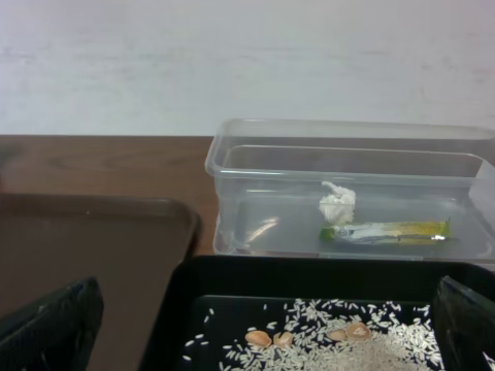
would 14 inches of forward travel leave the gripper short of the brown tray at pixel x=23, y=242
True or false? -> false
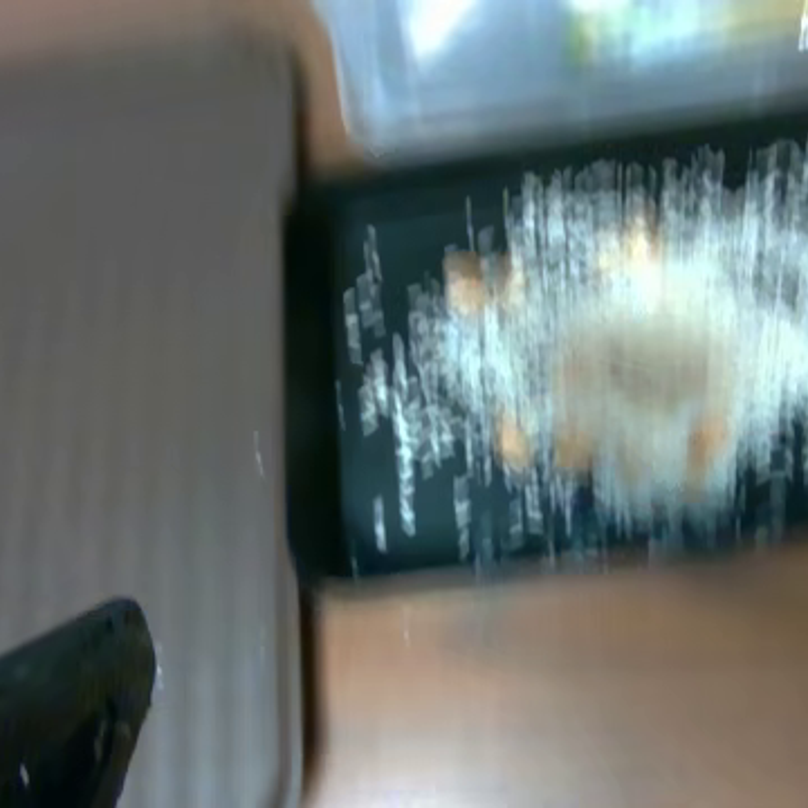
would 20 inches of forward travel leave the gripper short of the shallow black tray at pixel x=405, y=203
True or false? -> false
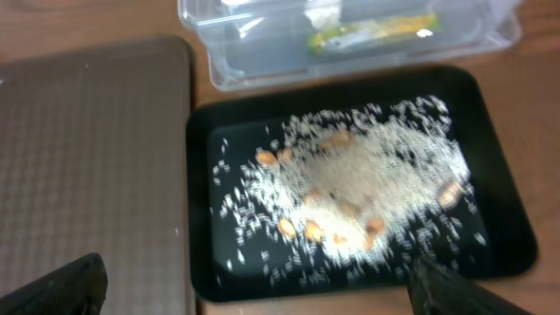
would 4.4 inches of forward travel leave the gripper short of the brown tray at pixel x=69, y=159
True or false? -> true
